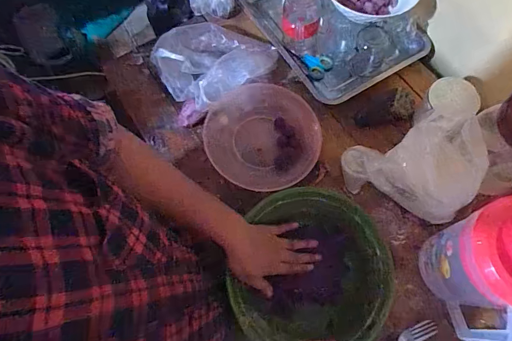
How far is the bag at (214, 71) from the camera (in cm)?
71.5
